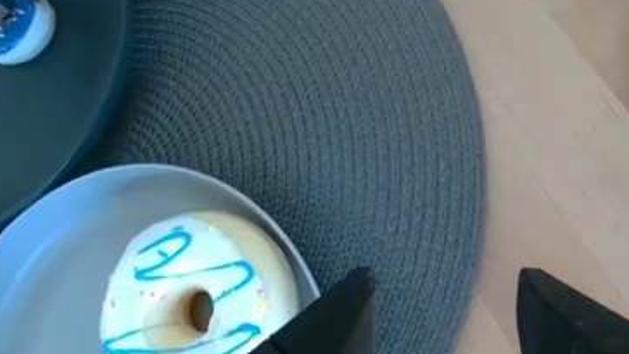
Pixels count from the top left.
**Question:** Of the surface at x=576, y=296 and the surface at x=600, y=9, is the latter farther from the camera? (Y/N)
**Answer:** Y

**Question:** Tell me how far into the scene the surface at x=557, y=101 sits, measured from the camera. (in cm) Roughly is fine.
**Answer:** about 23 cm

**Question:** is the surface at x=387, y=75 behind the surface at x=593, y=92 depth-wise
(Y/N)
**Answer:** Y

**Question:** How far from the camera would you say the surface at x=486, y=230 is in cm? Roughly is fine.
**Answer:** about 23 cm

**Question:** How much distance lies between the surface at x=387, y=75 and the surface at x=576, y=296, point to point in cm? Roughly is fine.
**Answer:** about 19 cm

